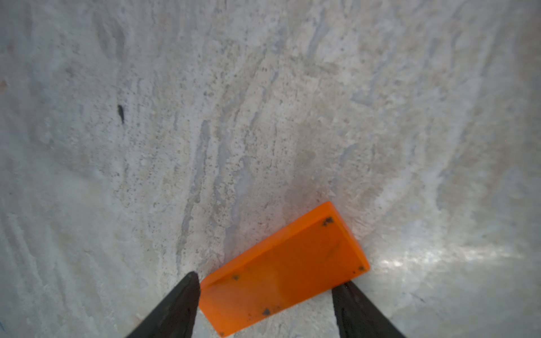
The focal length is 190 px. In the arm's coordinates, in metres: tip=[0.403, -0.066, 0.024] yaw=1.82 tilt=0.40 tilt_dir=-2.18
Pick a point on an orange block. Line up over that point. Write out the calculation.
Orange block: pixel (281, 272)
Going straight down, the gripper lands at: (266, 278)
Gap right in the image ≈ 0.009 m
Gap up in the image ≈ 0.009 m
Image right, in the arm's axes = (cos(yaw), sin(yaw)) = (cos(1.82), sin(1.82)) = (-0.247, 0.969)
Image up, in the arm's axes = (-sin(yaw), cos(yaw)) = (-0.969, -0.247)
Move = gap right * image right + gap up * image up = 0.009 * (-0.247, 0.969) + 0.009 * (-0.969, -0.247) = (-0.011, 0.006) m
Goal = tip + move = (0.403, -0.066) + (-0.011, 0.006) = (0.392, -0.060) m
Distance to move = sqrt((-0.011)^2 + 0.006^2) = 0.013 m
Already lined up (within 0.02 m)? 0.013 < 0.02, so yes
